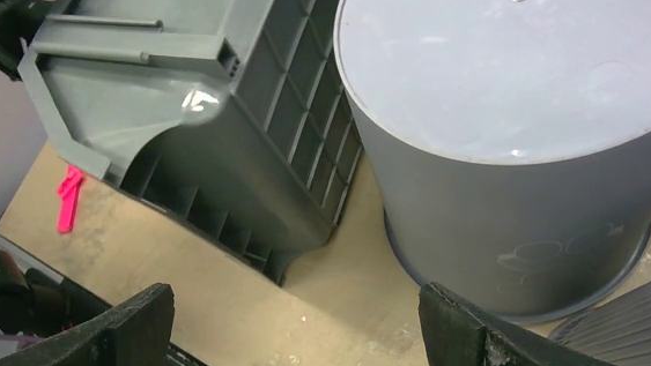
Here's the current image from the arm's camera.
Please estimate how far the round light grey bin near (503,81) lies ahead of the gripper tips along its pointing axis. Measure in cm. Number only.
10.8
Where does the round light grey bin sit laterally compared with the fingertips? Measure in cm. Number only. Use signs: + is right.
9.6
